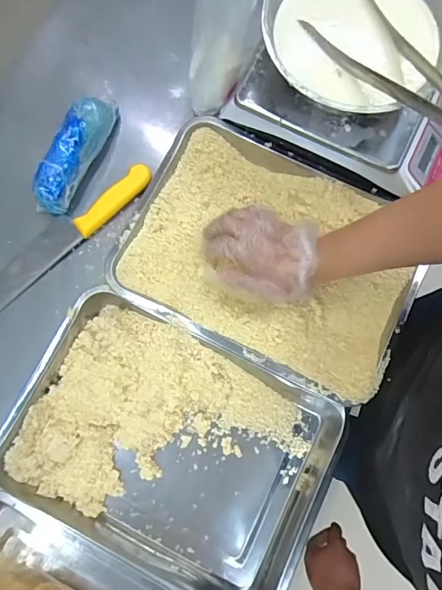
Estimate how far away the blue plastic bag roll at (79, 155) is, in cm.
63.2
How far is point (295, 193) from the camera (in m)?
0.573
